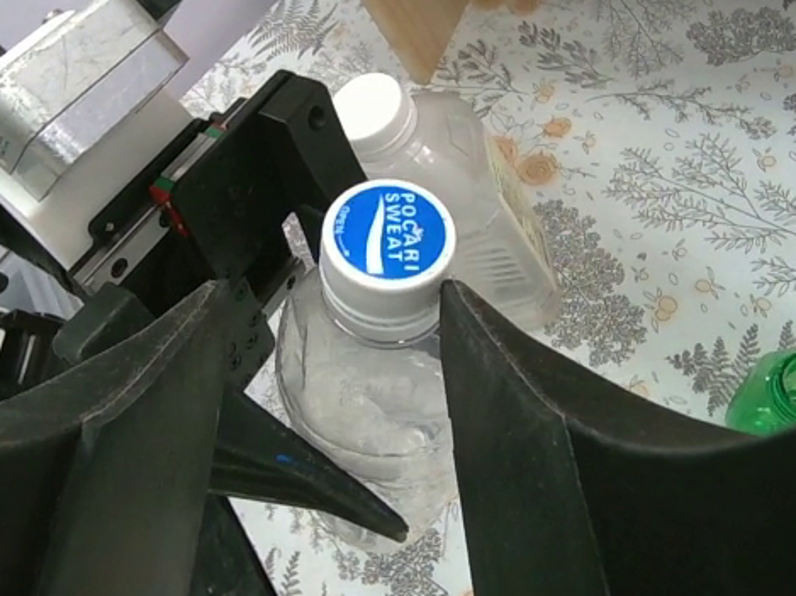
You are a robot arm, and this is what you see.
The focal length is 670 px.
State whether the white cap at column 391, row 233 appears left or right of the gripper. right
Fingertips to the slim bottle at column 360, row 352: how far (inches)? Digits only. 1.1
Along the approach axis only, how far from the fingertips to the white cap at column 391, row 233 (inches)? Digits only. 0.3
